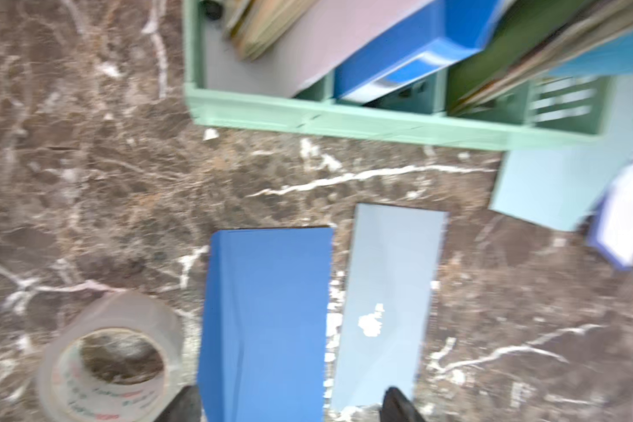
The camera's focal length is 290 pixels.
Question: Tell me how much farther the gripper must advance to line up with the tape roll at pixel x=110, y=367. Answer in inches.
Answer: 4.8 inches

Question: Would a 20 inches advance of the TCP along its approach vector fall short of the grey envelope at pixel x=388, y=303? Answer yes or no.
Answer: no

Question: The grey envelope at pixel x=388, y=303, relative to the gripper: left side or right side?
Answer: right

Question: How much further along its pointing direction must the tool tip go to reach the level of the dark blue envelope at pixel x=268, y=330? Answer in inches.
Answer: 6.3 inches

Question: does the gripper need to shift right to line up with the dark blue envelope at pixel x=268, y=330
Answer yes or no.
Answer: no

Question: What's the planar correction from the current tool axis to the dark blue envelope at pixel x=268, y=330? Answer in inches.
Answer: left 0.9 inches, then down 4.7 inches

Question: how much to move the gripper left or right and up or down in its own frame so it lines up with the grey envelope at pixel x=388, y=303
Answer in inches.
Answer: right 4.3 inches, then down 4.6 inches

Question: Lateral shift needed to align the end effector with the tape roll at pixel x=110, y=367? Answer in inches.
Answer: left 6.4 inches

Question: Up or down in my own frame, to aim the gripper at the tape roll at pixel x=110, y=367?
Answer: down

